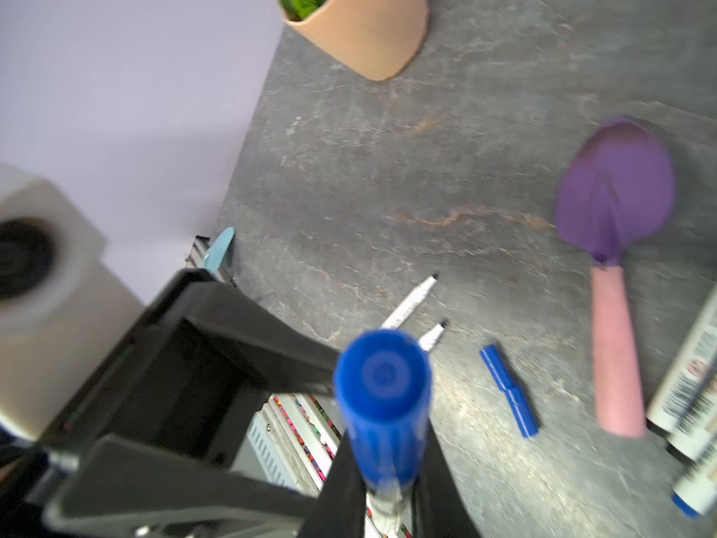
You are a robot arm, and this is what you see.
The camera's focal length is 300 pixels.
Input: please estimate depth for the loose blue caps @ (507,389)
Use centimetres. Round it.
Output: 23
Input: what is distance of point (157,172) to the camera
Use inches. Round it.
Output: 24
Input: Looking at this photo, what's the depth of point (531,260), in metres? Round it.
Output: 0.24
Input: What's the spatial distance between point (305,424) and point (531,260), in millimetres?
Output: 335
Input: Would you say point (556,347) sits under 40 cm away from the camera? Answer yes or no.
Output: Yes.
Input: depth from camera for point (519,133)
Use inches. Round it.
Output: 10
